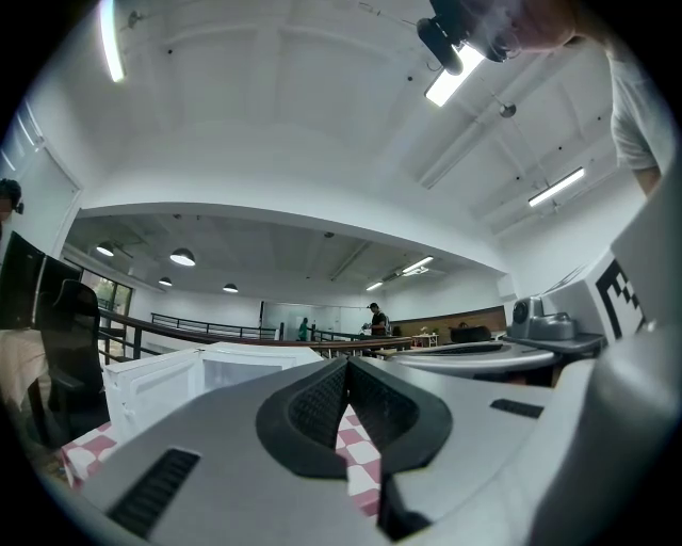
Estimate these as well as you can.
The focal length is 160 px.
The spot at (306, 207) appears at a camera distance of 1.56 meters.
The camera depth at the spot at (453, 227) is 2.45 meters.
Depth-wise, of the spot at (419, 220) and the spot at (301, 275), the nearer is the spot at (419, 220).
From where the picture was taken, the spot at (460, 242) is about 2.38 meters away.
